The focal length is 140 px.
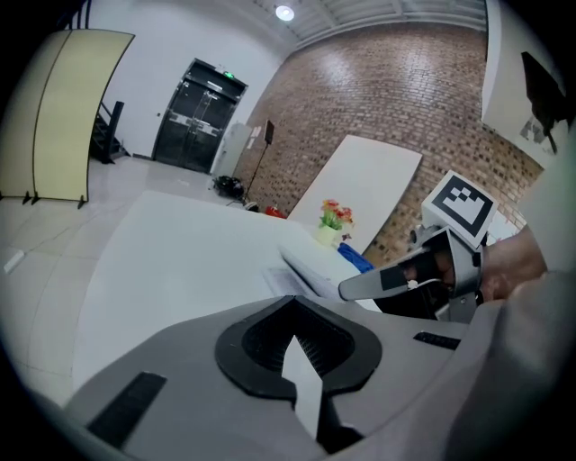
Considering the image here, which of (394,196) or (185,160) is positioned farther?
(185,160)

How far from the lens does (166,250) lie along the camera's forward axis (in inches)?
7.07

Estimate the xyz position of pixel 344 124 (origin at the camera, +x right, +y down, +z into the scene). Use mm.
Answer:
(703, -1398, 1483)

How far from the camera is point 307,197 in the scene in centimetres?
149.1

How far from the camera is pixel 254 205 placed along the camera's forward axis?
210.6cm

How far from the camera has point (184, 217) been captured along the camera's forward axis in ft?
0.904

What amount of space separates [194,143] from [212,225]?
16.280 feet

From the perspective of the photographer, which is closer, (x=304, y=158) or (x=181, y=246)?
(x=181, y=246)

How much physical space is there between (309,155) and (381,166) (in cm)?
108.6

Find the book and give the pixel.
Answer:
[307, 263]

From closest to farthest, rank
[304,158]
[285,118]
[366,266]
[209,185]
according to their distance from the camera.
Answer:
[366,266] < [304,158] < [285,118] < [209,185]

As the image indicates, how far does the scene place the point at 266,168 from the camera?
100.98 inches

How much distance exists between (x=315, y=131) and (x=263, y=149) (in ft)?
4.661

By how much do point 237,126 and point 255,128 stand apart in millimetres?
508

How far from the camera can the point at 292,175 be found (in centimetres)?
205.2

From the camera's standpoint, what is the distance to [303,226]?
2.230 feet

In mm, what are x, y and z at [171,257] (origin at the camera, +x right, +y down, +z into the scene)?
(-192, 46, 175)

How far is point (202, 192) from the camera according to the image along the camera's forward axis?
255.0 centimetres
